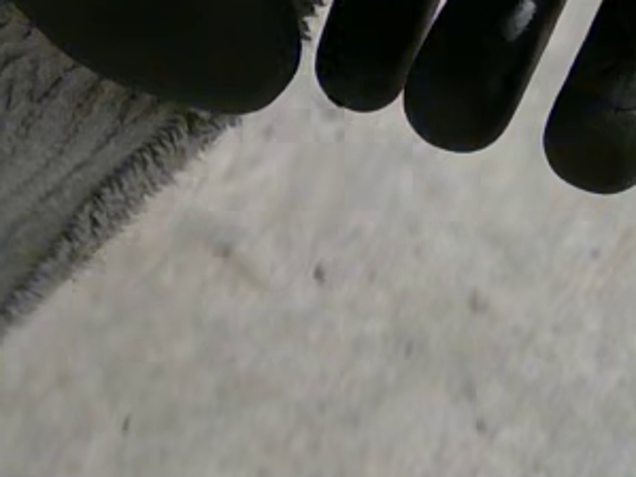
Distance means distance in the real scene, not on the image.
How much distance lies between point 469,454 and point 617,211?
207 millimetres

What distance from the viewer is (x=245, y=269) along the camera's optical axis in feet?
1.782

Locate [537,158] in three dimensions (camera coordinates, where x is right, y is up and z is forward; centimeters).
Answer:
(15.9, 5.8, 60.2)

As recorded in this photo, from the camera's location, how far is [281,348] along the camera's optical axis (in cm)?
53.9

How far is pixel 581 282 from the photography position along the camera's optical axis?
1.932ft

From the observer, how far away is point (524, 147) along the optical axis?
0.601 m

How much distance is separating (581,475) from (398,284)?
0.576ft

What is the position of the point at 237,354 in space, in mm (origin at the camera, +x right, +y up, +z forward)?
(-50, -72, 533)

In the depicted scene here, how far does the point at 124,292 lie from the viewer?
0.527 m

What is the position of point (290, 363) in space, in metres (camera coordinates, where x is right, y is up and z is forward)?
(-0.017, -0.078, 0.538)

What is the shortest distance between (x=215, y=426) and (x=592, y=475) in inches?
9.91

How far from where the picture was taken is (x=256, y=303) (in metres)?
0.541

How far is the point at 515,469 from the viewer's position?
55.6 cm

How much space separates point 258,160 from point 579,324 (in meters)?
0.248

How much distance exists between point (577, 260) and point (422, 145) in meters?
0.137

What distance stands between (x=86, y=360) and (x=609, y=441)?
347 mm

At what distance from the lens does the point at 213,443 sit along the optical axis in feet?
1.712

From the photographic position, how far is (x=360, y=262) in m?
0.558
